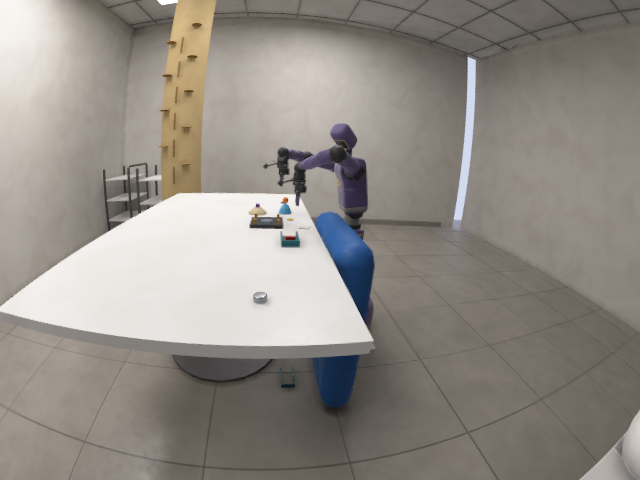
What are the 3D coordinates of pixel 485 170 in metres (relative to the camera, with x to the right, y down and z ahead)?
(2.933, -1.232, 4.291)

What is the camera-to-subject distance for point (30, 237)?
1789 millimetres

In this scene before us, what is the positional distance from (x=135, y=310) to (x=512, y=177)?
4794mm

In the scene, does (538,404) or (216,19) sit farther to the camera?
(216,19)

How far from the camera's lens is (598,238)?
7.059ft

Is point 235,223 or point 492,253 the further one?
point 492,253

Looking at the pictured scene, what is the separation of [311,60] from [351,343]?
4.424m

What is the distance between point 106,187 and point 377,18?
4.844m

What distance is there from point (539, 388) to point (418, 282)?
1.589m

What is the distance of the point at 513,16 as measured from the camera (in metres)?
2.202

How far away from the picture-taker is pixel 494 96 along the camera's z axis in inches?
149.43

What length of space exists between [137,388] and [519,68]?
5749 mm

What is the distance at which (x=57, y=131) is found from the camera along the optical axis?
203.8 centimetres

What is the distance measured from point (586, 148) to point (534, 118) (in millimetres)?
1046

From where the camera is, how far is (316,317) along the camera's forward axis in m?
0.637

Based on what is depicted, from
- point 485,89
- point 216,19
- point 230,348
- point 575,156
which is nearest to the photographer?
point 230,348

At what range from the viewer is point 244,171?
4189mm

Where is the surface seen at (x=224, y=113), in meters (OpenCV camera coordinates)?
(-1.465, -1.941, 3.851)

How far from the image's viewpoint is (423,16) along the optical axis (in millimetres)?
2965

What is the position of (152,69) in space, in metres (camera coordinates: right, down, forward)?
(-2.694, -2.742, 3.381)

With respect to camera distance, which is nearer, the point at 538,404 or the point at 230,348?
the point at 230,348

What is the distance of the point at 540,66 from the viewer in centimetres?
265.6

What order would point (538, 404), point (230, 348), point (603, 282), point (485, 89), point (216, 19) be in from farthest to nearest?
point (485, 89), point (216, 19), point (603, 282), point (538, 404), point (230, 348)
